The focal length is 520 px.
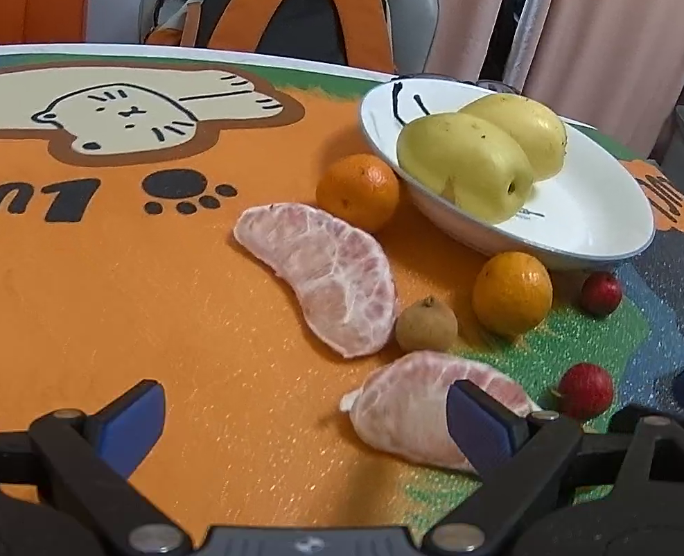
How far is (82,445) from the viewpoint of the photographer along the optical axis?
79 millimetres

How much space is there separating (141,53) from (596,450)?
47.5 centimetres

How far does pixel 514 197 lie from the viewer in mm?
256

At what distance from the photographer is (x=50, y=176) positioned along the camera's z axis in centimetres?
26.2

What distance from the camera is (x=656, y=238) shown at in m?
0.356

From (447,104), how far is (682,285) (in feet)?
0.731

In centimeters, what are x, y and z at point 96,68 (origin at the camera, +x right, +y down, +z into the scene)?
(-20.9, -18.0, 38.2)

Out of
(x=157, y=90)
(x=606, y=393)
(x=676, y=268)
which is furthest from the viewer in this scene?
(x=157, y=90)

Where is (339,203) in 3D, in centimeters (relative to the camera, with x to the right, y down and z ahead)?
(-0.1, -3.7, 25.4)

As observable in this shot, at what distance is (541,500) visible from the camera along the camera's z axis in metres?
0.073

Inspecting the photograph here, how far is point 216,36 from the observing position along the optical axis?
618mm

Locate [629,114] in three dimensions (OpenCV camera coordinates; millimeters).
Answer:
(1112, -612, 1684)

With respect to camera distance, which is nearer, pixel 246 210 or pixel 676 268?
pixel 246 210

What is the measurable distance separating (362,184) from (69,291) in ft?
0.482

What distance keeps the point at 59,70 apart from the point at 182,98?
0.430ft

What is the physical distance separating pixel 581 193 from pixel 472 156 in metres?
0.148

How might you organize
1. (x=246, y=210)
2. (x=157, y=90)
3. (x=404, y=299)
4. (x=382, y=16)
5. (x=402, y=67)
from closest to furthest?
(x=404, y=299)
(x=246, y=210)
(x=157, y=90)
(x=382, y=16)
(x=402, y=67)

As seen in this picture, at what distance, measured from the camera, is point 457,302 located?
0.253 metres

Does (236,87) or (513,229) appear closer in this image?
(513,229)

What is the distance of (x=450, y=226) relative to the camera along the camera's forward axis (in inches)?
10.00

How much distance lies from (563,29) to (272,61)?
1.388 metres

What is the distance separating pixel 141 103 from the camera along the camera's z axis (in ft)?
1.134

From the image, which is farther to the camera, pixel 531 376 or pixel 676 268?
pixel 676 268
